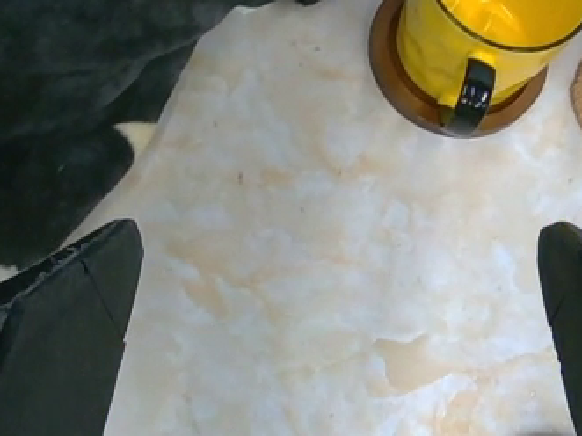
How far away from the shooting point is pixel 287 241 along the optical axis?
1.234ft

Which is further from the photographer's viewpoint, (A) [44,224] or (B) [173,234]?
(B) [173,234]

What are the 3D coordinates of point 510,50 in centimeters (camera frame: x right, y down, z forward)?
(10.2, -7.8, 30.7)

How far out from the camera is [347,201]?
0.38 meters

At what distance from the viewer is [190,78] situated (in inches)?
15.45

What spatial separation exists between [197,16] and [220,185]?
0.372 ft

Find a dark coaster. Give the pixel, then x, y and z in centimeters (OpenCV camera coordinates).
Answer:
(389, 64), at (5.7, -9.0, 39.1)

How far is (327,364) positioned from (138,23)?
0.655 feet

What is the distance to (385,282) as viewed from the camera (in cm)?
37.5

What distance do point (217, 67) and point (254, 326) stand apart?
14.8 cm

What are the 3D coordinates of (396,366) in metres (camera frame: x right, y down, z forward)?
(0.056, 0.077, 0.366)

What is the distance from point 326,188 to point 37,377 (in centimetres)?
28.7

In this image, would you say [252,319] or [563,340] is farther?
[252,319]

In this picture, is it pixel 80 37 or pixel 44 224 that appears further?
pixel 44 224

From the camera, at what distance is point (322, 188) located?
38.4cm

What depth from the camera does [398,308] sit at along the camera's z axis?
0.37 m

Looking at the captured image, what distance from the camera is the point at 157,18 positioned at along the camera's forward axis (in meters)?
0.26

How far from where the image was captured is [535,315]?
14.79 inches
